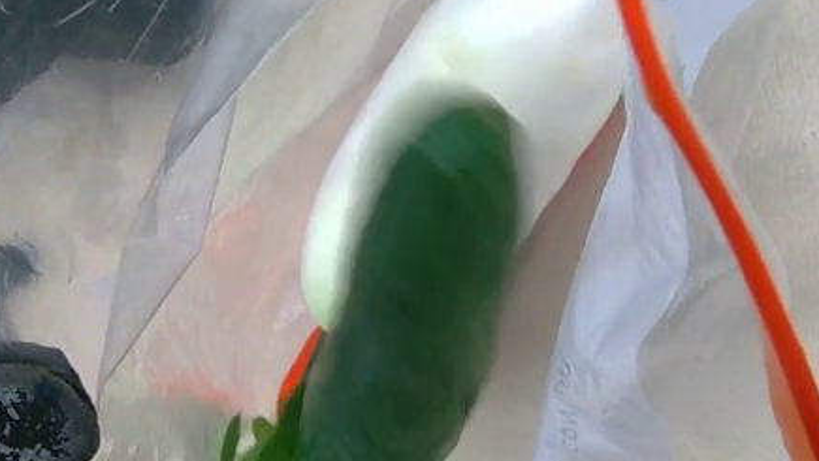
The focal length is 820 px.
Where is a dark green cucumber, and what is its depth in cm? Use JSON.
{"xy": [403, 364], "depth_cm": 20.4}
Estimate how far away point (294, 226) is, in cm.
33.9
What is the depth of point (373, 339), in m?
0.204
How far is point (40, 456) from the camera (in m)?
0.099
